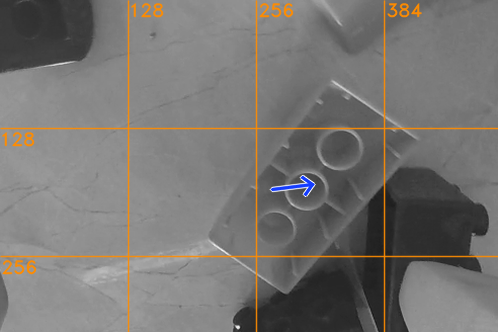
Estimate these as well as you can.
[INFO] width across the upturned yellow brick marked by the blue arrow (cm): 3
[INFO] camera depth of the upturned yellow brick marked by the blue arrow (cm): 12
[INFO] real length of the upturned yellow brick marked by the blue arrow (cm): 6
